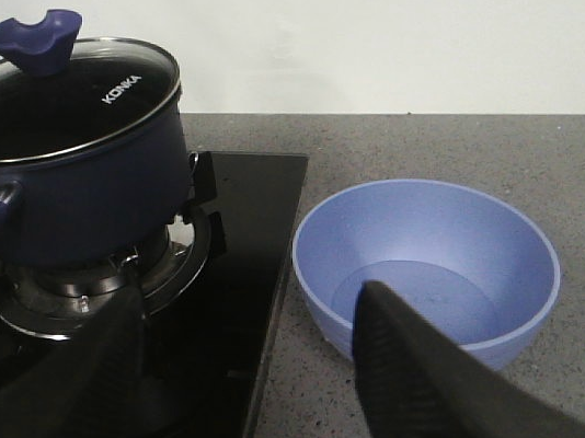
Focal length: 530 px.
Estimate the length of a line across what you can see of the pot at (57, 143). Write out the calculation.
True span ≈ 17.2 cm
Opposite edges: (39, 267), (58, 10)
Apparent span = √((58 − 39)² + (267 − 10)²) = 258 px
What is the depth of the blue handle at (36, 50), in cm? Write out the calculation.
True span ≈ 3.3 cm
Opposite edges: (31, 26), (42, 76)
Apparent span = √((42 − 31)² + (76 − 26)²) = 51 px
Depth = focal length × true span ÷ apparent span = 530 × 3.3 ÷ 51 = 34.3 cm
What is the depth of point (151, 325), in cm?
38.3
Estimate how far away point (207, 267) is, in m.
0.429
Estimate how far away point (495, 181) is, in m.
0.493
